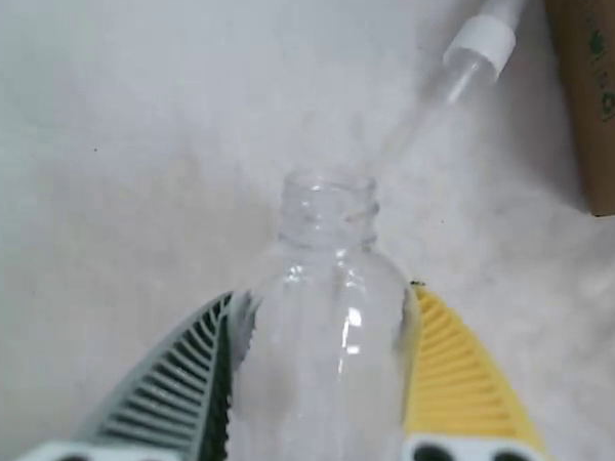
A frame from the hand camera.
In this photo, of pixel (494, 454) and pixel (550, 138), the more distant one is pixel (550, 138).
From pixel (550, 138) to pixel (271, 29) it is 12.6 cm.
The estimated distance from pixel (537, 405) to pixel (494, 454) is 12.4 cm.
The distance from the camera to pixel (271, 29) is 20.4 cm.
